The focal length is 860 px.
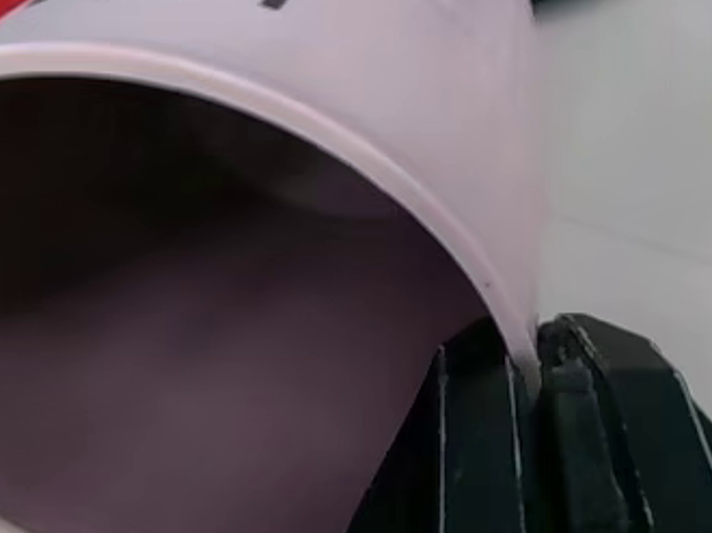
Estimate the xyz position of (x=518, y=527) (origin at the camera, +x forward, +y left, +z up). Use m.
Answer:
(0.059, -0.012, -0.018)

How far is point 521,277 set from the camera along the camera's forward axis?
0.08m

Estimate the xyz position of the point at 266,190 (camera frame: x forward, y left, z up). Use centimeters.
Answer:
(16.1, 1.6, 1.4)

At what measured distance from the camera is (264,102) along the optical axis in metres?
0.07

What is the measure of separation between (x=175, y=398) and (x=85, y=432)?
0.01 meters

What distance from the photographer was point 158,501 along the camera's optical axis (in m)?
0.11

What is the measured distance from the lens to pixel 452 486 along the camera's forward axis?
63mm

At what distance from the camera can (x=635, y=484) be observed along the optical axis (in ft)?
0.20

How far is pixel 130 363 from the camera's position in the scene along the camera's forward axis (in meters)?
0.12

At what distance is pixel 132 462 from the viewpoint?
0.363 feet

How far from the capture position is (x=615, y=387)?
2.75 inches

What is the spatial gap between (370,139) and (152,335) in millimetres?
66

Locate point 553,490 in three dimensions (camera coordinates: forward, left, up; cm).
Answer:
(6.6, -1.6, -1.8)

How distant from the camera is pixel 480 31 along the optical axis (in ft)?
0.37

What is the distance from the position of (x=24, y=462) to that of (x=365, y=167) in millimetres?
58
